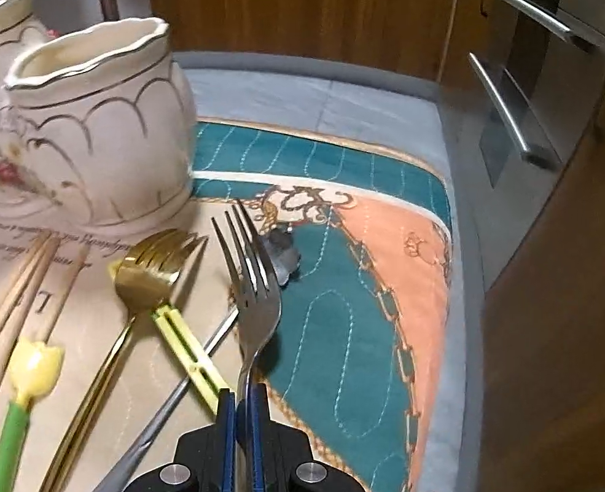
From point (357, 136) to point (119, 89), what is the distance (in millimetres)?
1160

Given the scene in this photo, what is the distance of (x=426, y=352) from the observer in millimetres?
153

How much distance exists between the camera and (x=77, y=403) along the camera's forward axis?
0.402 feet

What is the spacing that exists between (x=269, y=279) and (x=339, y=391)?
5.5cm

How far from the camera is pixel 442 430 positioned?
60.3cm

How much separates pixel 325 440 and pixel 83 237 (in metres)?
0.16

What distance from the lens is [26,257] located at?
0.560ft

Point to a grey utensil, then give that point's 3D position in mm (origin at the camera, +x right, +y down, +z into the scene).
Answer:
(182, 386), at (-46, 54, 132)

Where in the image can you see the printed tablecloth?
[366,344]

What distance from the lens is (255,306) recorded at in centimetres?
15.1

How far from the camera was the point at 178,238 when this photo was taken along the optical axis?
176mm

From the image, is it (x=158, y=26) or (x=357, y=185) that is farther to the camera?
(x=357, y=185)

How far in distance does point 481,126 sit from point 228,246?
0.88 metres

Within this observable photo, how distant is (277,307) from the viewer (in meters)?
0.15

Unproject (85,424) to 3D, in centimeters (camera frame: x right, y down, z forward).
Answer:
(-8.4, 6.8, 11.7)

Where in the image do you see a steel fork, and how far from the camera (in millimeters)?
(250,320), 148 millimeters

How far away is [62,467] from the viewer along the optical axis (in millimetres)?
103

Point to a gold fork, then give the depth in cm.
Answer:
[145,269], 14.9 cm

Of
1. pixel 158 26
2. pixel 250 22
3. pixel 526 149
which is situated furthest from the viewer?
pixel 250 22

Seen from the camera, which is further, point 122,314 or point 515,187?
point 515,187

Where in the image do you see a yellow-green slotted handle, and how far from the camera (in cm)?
(188, 349), 13.8 cm

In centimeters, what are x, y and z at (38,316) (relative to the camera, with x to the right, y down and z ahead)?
(-12.7, 3.0, 14.8)
